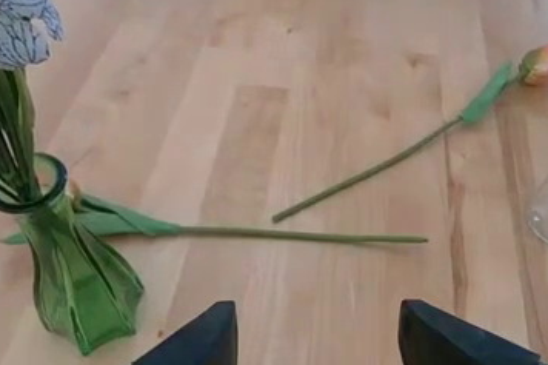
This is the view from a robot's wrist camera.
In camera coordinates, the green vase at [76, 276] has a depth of 27.0 centimeters.
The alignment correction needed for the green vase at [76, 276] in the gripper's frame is 11.6 centimeters to the left and 5.3 centimeters down.
